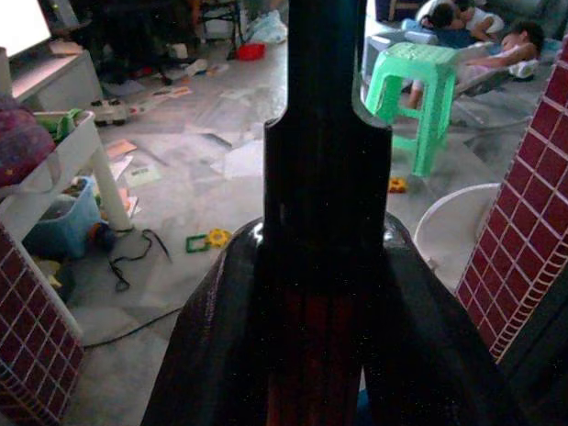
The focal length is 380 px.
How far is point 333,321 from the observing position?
7.5 cm

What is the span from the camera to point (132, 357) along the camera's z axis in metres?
0.863

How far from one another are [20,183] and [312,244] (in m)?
0.871

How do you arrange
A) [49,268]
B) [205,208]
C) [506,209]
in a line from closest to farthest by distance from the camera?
[506,209]
[49,268]
[205,208]

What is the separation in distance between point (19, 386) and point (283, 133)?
0.821 meters

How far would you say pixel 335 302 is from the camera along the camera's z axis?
73 millimetres

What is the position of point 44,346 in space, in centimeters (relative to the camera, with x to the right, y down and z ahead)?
(-46.6, 26.0, 72.5)

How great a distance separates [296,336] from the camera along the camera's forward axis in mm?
78

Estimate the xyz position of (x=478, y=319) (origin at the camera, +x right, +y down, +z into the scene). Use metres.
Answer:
(0.373, 0.203, 0.711)

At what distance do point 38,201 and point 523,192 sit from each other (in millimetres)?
916

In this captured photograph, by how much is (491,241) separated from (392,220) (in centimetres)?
67.5

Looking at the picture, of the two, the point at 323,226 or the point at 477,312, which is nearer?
the point at 323,226

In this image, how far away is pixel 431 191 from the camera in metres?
1.309

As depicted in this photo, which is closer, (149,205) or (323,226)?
(323,226)

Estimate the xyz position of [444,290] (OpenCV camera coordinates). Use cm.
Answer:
(2.9, 1.4, 6.6)

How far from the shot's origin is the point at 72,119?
37.40 inches

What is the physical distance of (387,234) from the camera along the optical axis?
0.079m

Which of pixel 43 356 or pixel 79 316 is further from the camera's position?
pixel 79 316

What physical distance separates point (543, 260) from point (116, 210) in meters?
1.066

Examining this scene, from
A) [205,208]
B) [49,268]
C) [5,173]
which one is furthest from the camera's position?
[205,208]

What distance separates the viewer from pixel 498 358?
26.55 inches

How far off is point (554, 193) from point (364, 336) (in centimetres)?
56.9

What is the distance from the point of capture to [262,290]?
7.1 centimetres
